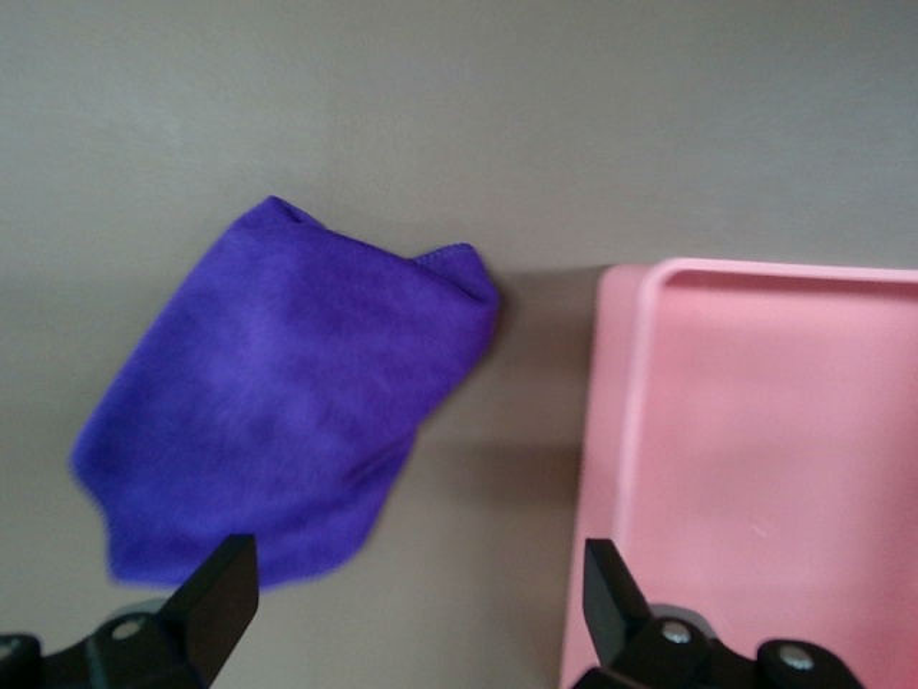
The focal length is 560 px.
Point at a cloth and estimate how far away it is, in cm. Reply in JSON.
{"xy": [274, 402], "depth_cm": 30.3}
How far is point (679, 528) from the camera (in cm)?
32.7
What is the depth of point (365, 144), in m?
0.285
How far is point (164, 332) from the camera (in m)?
0.300
